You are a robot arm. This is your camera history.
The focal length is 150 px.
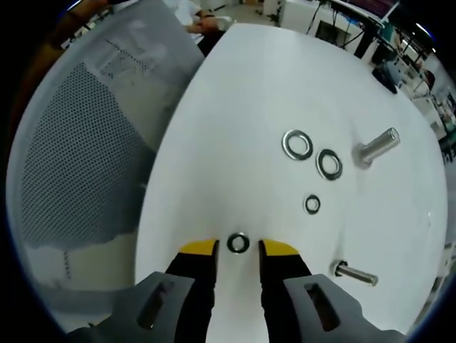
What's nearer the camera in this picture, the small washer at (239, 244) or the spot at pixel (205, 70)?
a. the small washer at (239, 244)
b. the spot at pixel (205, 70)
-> a.
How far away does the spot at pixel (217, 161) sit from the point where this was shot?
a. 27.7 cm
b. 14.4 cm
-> b.
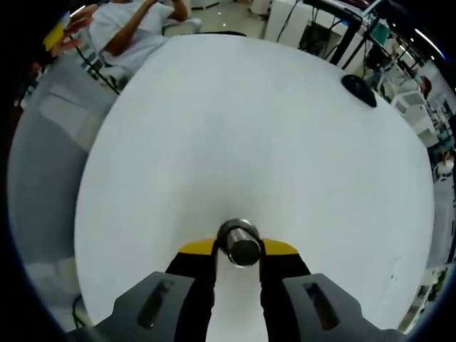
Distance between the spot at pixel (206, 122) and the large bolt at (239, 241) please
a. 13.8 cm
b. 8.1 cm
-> a.
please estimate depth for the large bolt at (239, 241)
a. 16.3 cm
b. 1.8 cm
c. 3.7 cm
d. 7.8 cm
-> d.
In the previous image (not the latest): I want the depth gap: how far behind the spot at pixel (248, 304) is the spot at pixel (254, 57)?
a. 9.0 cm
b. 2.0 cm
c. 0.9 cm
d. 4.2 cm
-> a.
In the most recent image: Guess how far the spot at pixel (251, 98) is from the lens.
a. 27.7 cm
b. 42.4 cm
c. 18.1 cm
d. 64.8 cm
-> c.
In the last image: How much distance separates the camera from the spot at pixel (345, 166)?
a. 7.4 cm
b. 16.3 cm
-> b.
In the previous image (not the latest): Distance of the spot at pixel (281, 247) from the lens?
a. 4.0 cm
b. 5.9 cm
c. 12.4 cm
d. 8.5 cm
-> d.
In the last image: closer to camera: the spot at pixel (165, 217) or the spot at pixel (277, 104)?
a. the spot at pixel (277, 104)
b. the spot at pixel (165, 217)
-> b.
